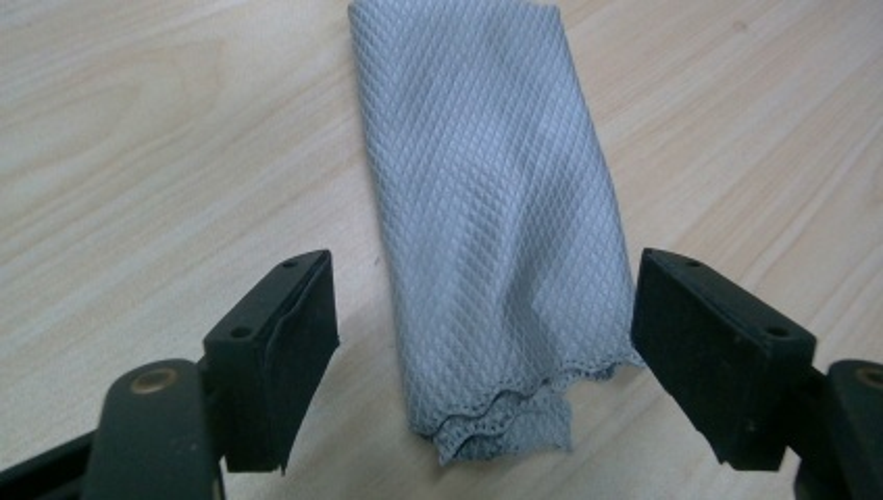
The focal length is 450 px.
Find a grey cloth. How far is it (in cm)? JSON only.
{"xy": [513, 288], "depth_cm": 12.1}
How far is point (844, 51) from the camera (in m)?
0.19
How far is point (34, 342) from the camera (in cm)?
11.7
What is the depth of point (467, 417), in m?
0.11
